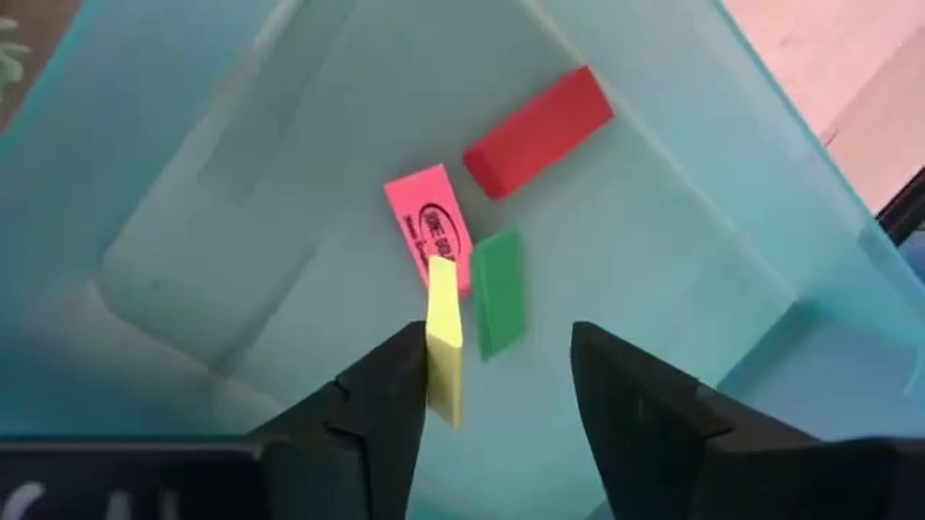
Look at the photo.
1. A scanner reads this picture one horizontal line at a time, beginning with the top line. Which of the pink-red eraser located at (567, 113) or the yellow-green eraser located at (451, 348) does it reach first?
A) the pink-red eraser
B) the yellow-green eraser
A
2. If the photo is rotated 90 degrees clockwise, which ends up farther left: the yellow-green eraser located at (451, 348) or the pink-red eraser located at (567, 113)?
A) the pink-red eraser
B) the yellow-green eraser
B
